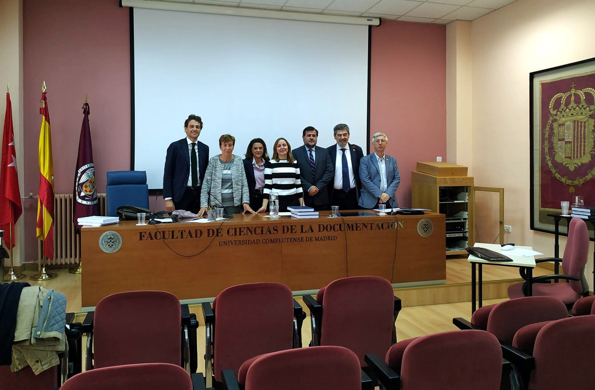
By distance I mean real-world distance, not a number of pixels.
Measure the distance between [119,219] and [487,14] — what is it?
5.57 meters

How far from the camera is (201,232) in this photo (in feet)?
12.9

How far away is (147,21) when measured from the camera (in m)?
5.73

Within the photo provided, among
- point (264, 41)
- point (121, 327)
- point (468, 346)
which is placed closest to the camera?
point (468, 346)

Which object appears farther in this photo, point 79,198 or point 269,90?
point 269,90

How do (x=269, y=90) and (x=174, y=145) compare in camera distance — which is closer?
(x=174, y=145)

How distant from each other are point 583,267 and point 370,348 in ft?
6.50

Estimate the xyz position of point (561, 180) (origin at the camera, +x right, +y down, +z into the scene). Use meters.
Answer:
(3.03, -0.17, 5.25)

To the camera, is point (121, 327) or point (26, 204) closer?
point (121, 327)

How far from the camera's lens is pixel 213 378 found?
2273mm

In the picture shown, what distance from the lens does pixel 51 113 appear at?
5512 millimetres

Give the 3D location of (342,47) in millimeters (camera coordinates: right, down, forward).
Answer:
(645, -2092, 6473)

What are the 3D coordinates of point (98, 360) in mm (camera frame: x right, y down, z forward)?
(-916, 759, 2096)

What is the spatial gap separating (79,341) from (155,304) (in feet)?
1.64

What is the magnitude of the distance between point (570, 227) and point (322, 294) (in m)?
2.29

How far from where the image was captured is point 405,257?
4.46m

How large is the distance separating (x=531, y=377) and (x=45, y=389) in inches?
75.6

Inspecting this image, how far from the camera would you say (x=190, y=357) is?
2.26 meters

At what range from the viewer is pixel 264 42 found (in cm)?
616

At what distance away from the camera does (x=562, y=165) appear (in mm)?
5227

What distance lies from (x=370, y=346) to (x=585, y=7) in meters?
4.65

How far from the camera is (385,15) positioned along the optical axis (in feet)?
21.3

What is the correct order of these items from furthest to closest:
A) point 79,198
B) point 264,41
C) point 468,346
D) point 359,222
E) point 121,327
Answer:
1. point 264,41
2. point 79,198
3. point 359,222
4. point 121,327
5. point 468,346
